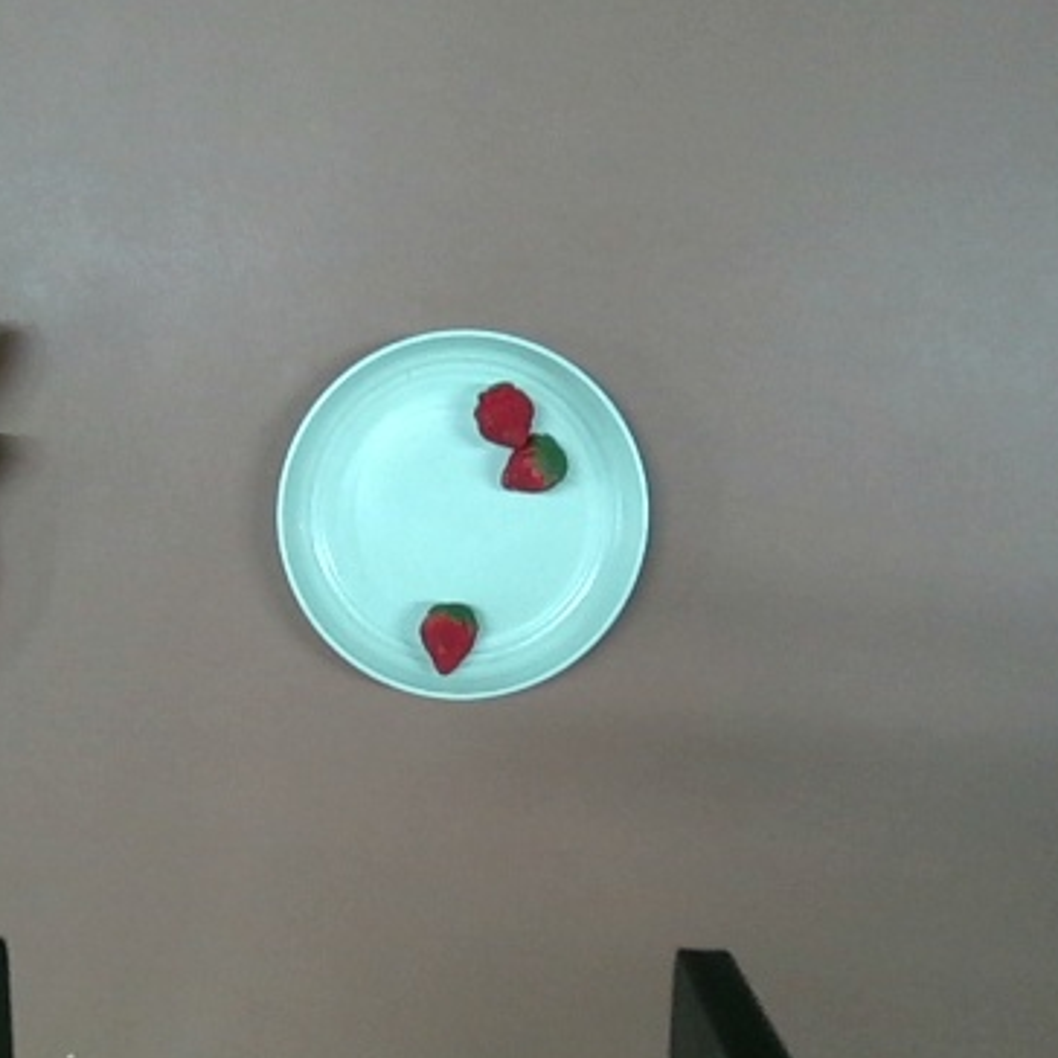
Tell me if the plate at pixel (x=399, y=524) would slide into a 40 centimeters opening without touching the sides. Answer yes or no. yes
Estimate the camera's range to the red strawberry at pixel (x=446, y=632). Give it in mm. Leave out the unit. 613
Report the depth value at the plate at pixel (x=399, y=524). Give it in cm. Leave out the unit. 62.7
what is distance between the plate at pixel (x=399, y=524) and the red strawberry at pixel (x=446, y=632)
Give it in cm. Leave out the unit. 6.6
